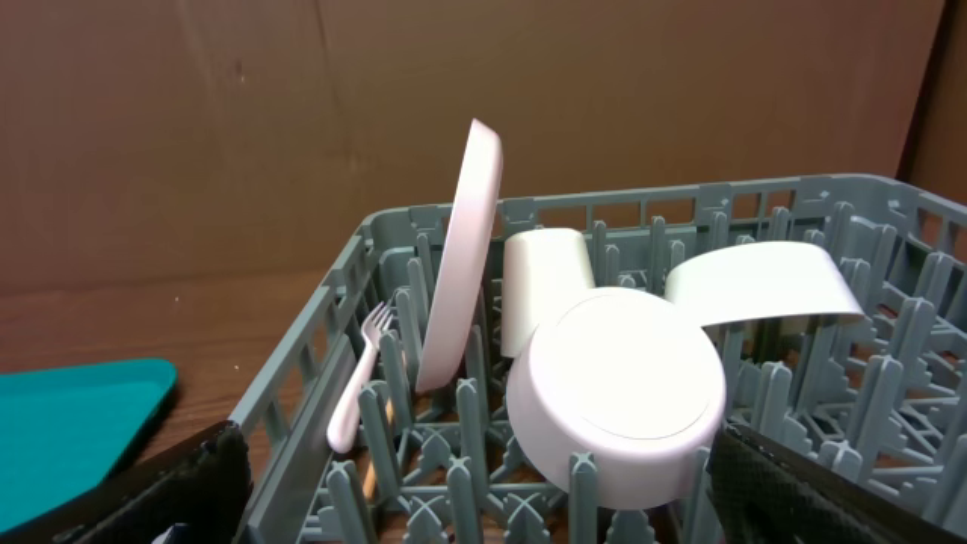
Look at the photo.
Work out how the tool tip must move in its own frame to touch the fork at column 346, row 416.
Shift 9.0 cm to the left, 15.3 cm down and 18.4 cm forward.

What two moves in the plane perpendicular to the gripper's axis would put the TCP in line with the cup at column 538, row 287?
In the tool frame, pointing the fingers straight at the cup at column 538, row 287 calls for a shift of 3.7 cm to the right and 7.2 cm down.

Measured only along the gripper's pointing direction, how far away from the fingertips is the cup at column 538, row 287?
The cup at column 538, row 287: 21.5 cm.

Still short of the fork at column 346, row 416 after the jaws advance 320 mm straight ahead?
no

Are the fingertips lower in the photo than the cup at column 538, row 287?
Yes.

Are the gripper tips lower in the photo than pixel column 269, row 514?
No.

